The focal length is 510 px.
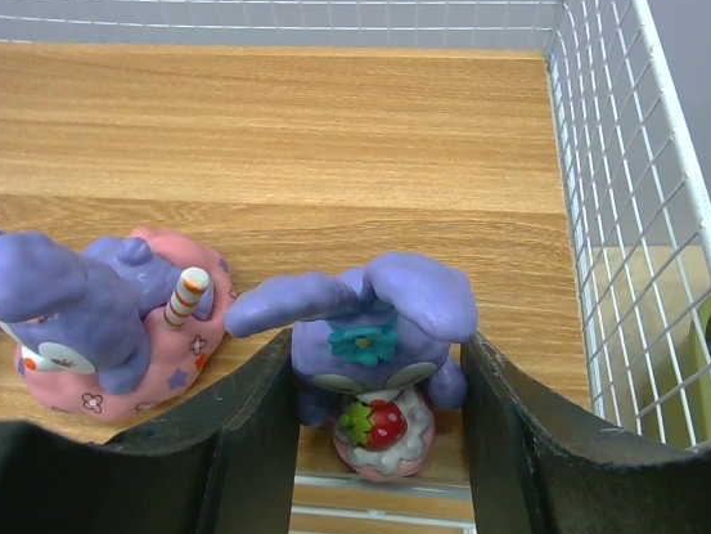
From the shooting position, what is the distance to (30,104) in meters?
0.235

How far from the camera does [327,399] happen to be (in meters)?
0.125

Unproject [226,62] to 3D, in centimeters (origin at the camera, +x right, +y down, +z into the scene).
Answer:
(-6.0, -9.5, 24.1)

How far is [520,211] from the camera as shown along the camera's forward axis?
0.602 feet

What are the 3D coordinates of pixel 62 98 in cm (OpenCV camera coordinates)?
(-13.2, -7.6, 23.6)

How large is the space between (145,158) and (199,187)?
0.098 ft

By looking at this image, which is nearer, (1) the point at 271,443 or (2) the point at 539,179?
(1) the point at 271,443

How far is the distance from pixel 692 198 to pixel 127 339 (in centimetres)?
13.3

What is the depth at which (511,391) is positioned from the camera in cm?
9.3

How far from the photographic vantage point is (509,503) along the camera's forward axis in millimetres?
81

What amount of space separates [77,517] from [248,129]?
0.625 feet

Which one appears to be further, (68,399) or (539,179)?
(539,179)

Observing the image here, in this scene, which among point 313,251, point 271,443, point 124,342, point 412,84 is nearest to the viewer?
point 271,443

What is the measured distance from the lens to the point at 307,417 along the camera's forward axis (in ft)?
0.412

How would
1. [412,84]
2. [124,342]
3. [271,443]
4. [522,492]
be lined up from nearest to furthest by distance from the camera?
[522,492]
[271,443]
[124,342]
[412,84]

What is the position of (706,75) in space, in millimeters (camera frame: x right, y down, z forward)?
(296, -162, 408)

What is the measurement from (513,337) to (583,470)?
4.37 inches

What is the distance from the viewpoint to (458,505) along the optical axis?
27.7 centimetres

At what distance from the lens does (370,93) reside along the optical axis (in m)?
0.223

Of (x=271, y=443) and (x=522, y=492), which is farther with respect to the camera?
(x=271, y=443)

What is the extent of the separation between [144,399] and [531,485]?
4.27 inches

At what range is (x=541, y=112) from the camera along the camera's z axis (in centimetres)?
20.8

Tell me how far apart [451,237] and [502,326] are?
0.124ft
